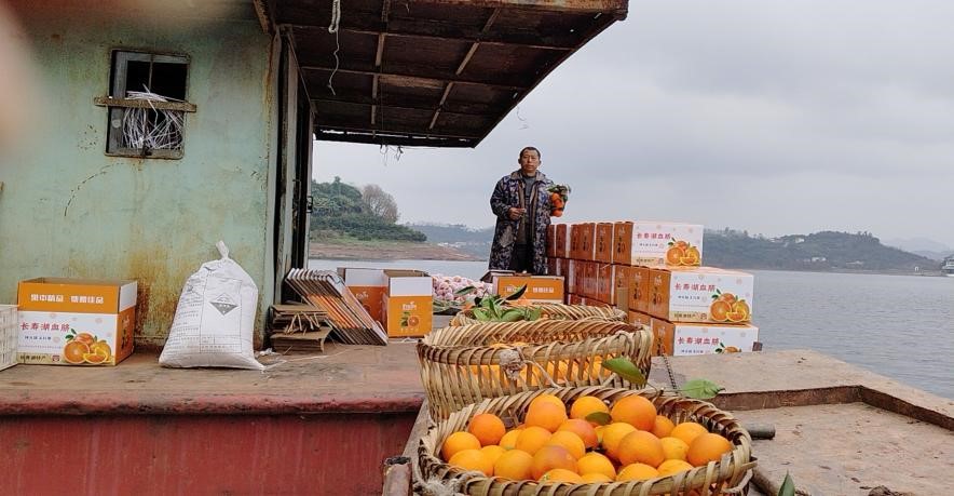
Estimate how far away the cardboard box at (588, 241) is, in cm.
602.3
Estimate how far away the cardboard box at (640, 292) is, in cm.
480.5
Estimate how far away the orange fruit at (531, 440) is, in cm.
141.1
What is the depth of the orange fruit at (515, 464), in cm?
128.3
